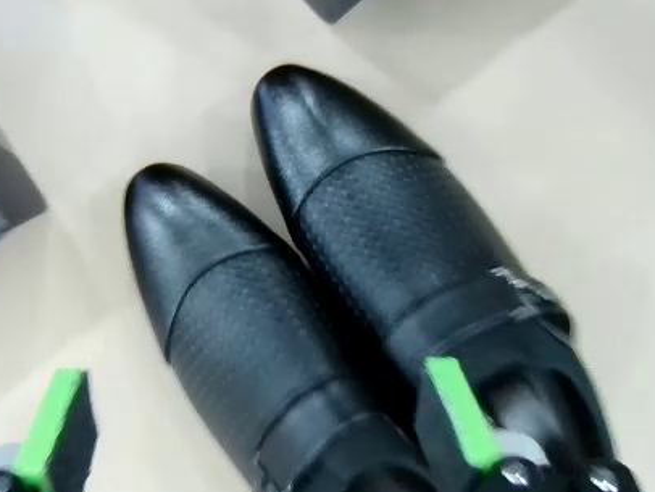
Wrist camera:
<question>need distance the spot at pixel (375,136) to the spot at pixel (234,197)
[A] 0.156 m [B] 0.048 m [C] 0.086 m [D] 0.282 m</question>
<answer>[C] 0.086 m</answer>
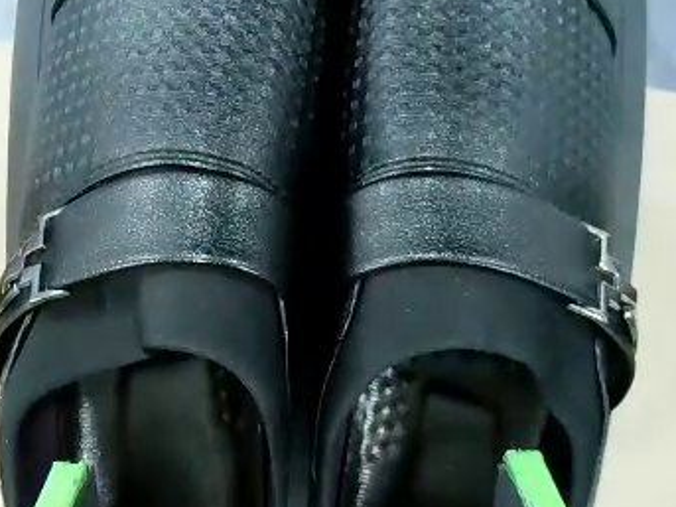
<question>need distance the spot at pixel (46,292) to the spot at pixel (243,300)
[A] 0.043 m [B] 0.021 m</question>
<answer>[A] 0.043 m</answer>
